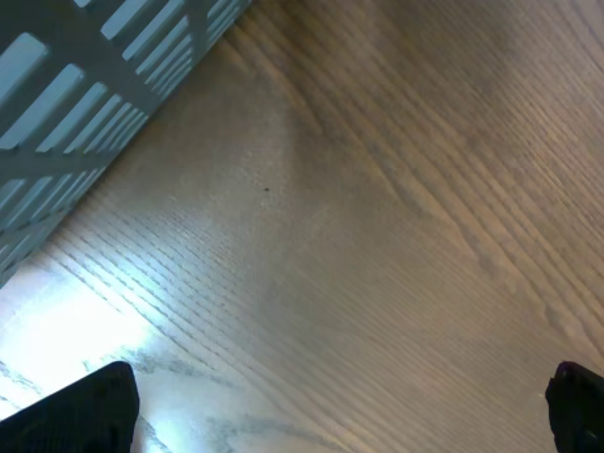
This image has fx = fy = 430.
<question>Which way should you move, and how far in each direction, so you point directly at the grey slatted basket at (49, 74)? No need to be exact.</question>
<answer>8 centimetres to the left and 6 centimetres up</answer>
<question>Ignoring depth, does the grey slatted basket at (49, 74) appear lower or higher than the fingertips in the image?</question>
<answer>higher</answer>
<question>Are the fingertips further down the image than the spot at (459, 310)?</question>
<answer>yes</answer>
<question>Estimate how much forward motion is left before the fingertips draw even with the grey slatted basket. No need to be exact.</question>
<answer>5 centimetres</answer>
